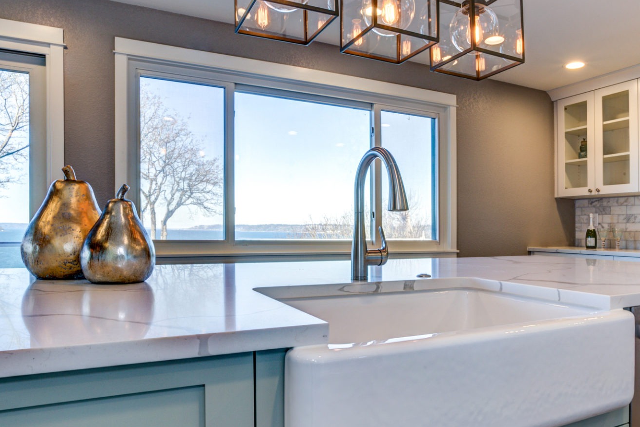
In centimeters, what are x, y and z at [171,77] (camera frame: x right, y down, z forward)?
(-89, -82, 284)

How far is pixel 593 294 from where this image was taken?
2.97 feet

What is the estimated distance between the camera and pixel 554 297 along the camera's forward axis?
1.00 metres

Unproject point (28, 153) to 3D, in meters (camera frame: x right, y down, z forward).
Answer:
(-1.56, -0.32, 2.56)

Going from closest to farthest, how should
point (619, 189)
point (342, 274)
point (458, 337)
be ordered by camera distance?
1. point (458, 337)
2. point (342, 274)
3. point (619, 189)

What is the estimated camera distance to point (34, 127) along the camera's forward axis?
2567 mm

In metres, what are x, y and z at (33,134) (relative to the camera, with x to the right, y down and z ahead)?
(-1.53, -0.42, 2.56)

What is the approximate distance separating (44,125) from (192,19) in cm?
104

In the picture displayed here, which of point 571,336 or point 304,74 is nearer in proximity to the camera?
point 571,336

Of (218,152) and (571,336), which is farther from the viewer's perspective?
(218,152)

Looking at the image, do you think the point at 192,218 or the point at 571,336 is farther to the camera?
the point at 192,218

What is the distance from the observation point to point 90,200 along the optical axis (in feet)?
3.81

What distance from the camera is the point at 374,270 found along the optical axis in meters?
1.44

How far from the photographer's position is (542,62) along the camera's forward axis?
135 inches

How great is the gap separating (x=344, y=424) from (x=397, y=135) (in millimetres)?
3154

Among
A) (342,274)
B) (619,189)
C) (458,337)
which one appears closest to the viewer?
(458,337)

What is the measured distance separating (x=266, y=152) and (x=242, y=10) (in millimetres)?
1835

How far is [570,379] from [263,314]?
517mm

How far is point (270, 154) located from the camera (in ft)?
10.3

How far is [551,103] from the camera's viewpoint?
13.7 ft

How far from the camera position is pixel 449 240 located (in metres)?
3.58

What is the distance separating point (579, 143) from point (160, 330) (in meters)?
4.40

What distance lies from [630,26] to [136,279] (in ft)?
10.5
